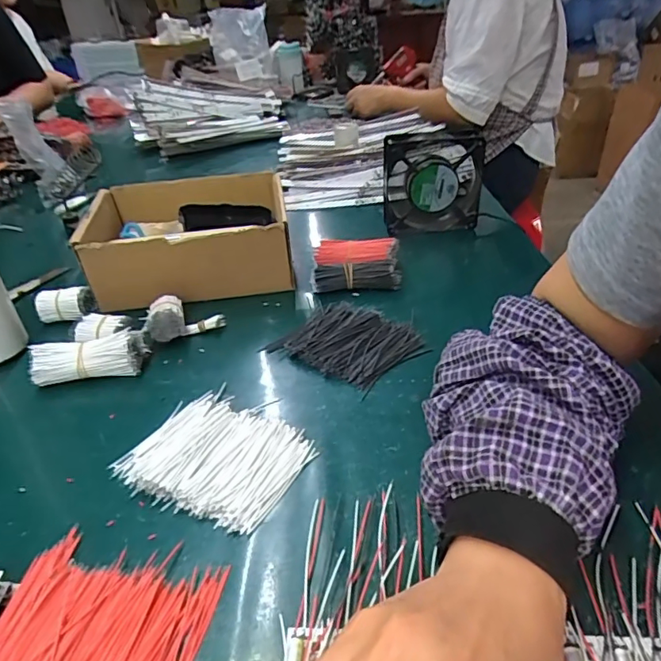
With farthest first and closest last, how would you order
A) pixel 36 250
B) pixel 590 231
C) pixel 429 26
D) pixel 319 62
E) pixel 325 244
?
pixel 429 26 → pixel 319 62 → pixel 36 250 → pixel 325 244 → pixel 590 231

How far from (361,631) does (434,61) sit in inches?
47.35

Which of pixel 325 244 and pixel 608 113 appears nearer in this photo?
pixel 325 244

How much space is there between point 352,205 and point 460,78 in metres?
0.466

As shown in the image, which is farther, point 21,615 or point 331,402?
point 331,402

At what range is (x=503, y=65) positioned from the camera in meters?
0.999

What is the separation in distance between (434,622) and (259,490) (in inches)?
6.93

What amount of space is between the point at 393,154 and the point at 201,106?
0.888 metres

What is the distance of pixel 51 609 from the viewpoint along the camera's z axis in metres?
0.278

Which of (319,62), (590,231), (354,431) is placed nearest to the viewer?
(590,231)

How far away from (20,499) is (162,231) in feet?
1.222

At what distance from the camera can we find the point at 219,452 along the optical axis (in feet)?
1.212

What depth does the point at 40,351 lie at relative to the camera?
45.4 cm

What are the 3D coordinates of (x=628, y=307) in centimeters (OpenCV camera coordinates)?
(18.0, -1.4, 30.8)

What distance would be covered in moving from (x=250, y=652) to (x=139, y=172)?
3.697 ft

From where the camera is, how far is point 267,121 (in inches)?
48.83

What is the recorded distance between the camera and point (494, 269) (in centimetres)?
67.5

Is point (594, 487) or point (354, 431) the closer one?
point (594, 487)

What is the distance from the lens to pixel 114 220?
668 mm

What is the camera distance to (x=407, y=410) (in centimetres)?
40.1

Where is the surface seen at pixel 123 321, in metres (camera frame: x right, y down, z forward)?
(-0.203, -0.009, 0.497)

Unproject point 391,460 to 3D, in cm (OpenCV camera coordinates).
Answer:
(4.4, 9.3, 36.4)

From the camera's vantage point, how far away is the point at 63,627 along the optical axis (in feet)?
0.881
